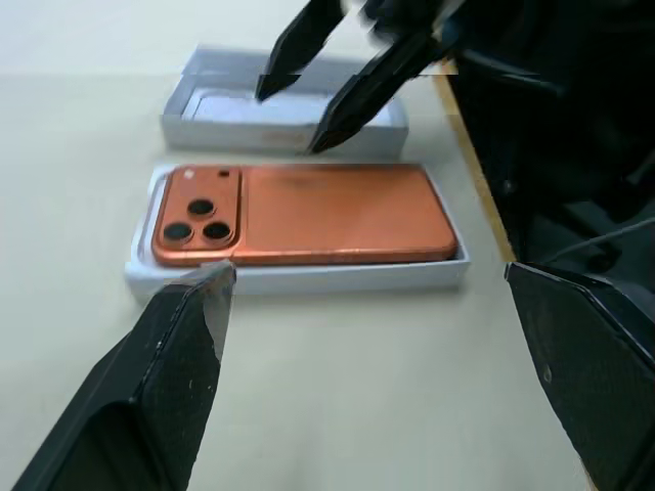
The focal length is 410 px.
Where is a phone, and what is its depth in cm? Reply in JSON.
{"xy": [267, 215], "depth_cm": 21.3}
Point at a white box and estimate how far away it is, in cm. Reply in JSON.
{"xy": [212, 112], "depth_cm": 30.5}
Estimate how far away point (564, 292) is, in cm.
7.6
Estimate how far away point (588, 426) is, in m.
0.069
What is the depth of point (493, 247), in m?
0.240
